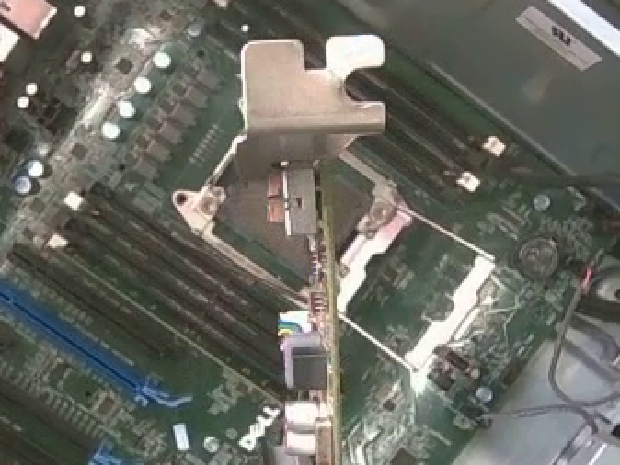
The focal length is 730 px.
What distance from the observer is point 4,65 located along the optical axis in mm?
331

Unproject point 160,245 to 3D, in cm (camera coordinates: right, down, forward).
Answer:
(-7.3, 0.6, 35.1)

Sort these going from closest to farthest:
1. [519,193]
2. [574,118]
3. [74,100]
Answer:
[574,118] → [74,100] → [519,193]

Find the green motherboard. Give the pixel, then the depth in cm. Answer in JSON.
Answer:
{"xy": [137, 261], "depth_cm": 34.9}

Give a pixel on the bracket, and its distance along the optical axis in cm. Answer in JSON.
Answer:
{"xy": [310, 105], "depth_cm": 13.5}

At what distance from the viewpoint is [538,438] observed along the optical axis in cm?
38.3

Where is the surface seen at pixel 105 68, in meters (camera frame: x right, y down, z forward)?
(-0.098, -0.078, 0.347)

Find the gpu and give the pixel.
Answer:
[322, 372]

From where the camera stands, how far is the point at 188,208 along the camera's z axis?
1.153 ft

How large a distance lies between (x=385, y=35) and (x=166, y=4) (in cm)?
10.5

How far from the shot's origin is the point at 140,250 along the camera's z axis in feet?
1.14

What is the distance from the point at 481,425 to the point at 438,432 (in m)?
0.02

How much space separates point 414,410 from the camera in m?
0.37

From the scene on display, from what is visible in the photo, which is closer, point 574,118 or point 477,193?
point 574,118

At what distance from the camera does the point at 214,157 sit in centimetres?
35.4

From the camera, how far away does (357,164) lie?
35.9 cm

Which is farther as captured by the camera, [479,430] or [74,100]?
[479,430]

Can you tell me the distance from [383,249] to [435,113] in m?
0.07

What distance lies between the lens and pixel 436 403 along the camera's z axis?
0.37 meters

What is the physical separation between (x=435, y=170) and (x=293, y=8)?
0.10 metres
